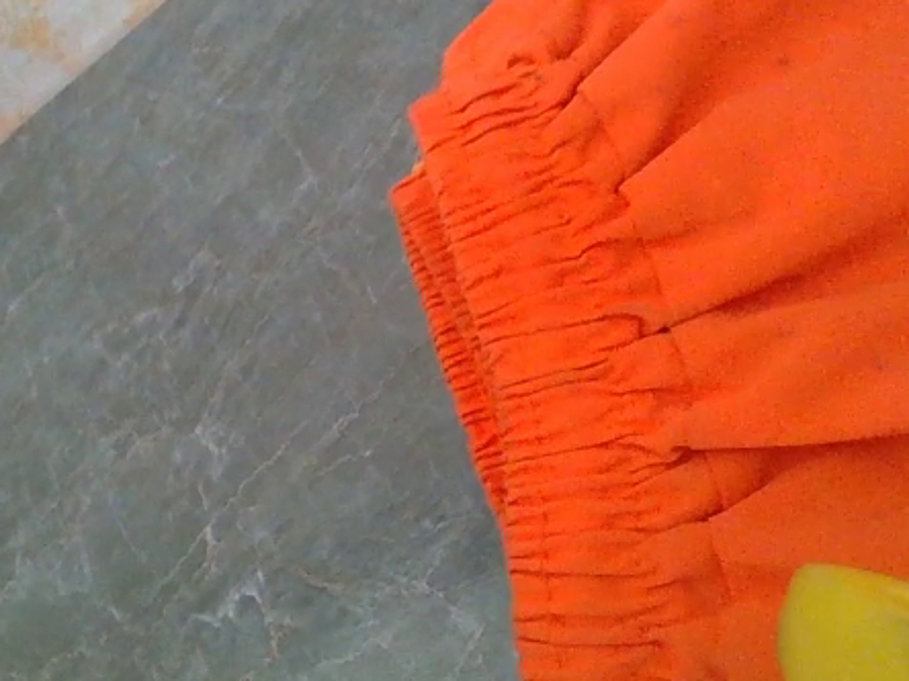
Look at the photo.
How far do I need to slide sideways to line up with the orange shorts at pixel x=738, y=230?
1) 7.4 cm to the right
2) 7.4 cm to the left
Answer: 1)
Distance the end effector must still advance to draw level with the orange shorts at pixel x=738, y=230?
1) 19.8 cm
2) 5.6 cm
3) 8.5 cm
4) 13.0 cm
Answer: 3)
